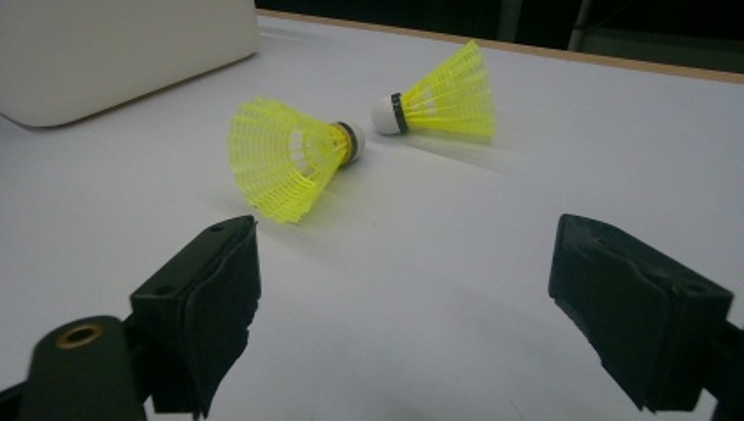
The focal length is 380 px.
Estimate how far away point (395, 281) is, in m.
0.172
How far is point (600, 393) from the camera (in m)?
0.132
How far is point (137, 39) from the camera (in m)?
0.311
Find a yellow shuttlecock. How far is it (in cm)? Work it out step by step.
Position in the image: (274, 185)
Edge pixels: (272, 218), (303, 114)
Apparent size = √((303 - 272)² + (218 - 114)²) = 109 px
Actual size ≈ 5.9 cm
Depth = focal length × actual size / apparent size = 380 × 5.9 / 109 = 20.6 cm
